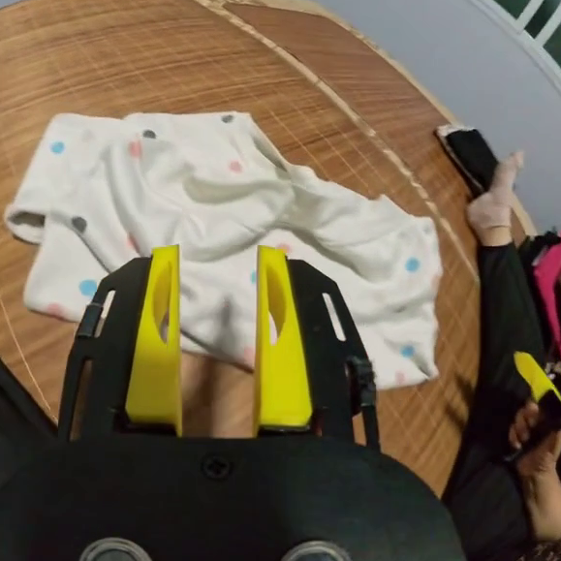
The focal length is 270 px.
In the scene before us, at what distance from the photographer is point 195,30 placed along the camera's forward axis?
527 mm

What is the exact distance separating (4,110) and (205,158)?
39.4 cm

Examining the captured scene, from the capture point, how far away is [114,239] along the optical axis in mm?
258

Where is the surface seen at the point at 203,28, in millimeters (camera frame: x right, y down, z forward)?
(-174, -706, 544)

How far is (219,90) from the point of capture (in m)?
0.459

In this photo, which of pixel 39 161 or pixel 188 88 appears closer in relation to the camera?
pixel 39 161

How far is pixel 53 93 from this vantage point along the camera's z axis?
302 millimetres

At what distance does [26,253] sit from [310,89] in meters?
0.694

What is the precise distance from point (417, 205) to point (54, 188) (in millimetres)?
681

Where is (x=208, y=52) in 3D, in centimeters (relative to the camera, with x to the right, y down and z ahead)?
(-14.5, -54.8, 50.3)

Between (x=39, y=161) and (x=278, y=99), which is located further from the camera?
(x=278, y=99)

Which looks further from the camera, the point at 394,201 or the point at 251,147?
the point at 394,201

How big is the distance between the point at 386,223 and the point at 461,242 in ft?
1.287

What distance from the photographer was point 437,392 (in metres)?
0.441

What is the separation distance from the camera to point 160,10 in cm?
51.7

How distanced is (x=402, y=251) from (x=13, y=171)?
579 mm

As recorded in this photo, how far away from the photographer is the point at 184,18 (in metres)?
0.537

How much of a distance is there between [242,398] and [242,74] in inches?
25.21

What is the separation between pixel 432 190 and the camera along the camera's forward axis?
2.142 feet

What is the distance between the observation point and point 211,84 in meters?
0.458

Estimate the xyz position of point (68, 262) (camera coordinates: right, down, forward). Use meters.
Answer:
(-0.224, -0.016, 0.233)
